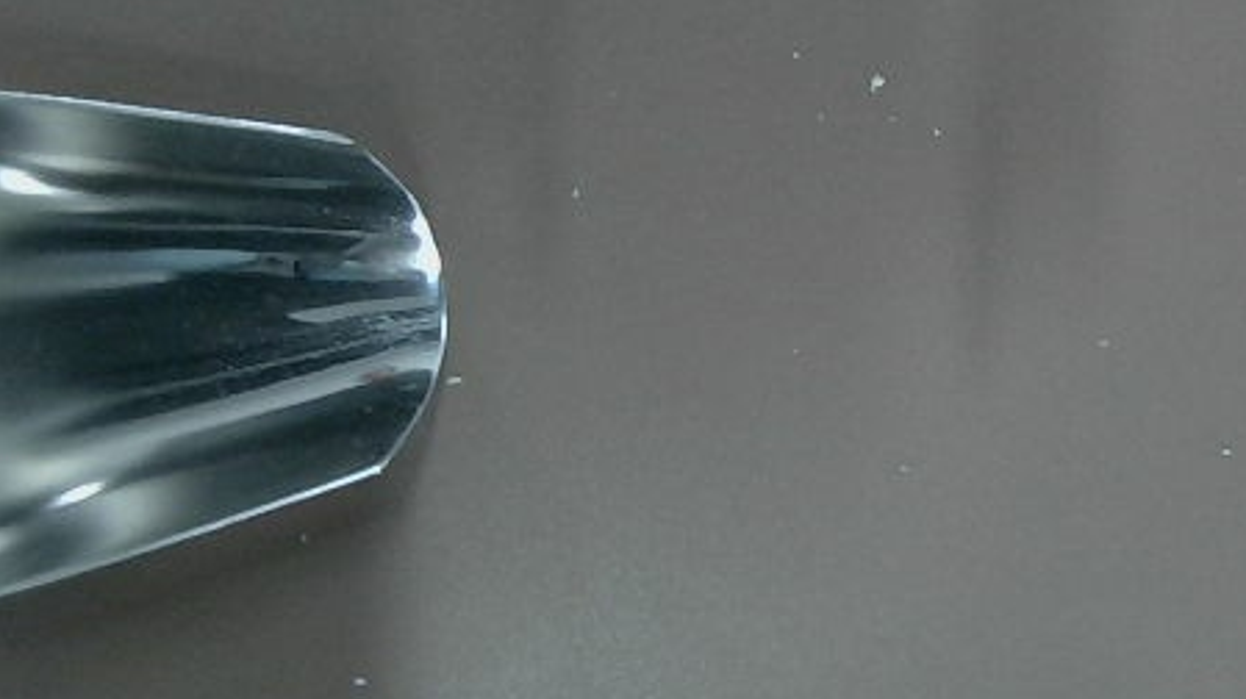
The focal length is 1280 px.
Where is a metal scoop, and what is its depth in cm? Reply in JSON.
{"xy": [154, 328], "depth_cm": 26.6}
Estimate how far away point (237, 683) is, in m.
0.29
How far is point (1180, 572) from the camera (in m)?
0.31
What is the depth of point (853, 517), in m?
0.30
